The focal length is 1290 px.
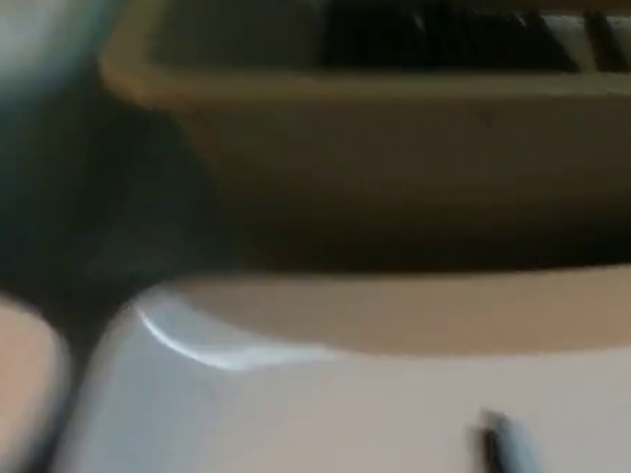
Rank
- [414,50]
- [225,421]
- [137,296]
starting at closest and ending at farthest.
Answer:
[225,421]
[137,296]
[414,50]

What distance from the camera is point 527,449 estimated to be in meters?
0.359

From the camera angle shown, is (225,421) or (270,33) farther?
(270,33)

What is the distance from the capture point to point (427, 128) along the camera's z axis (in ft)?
1.246

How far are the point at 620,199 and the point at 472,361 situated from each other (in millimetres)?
69

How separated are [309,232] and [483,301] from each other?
0.063 metres

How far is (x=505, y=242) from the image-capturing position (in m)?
0.416

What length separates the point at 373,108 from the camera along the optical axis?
37.2 cm

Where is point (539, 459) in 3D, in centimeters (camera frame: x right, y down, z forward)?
(6.2, 6.3, 35.5)

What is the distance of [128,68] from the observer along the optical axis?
0.390 meters

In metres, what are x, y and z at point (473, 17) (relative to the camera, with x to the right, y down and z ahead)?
(0.076, -0.106, 0.625)

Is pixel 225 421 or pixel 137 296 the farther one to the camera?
pixel 137 296

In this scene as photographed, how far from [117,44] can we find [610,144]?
0.150 meters

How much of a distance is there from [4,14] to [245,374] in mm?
222

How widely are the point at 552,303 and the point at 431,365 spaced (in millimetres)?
42

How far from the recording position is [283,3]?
1.879 ft

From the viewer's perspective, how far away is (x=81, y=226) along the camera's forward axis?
485 mm

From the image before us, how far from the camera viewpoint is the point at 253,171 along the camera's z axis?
0.403m

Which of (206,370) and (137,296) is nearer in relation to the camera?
(206,370)

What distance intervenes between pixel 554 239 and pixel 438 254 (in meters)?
0.039

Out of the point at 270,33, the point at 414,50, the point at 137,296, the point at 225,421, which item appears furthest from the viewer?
the point at 414,50

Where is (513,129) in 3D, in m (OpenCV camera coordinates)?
(0.058, -0.032, 0.378)

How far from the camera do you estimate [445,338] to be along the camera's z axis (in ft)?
1.306
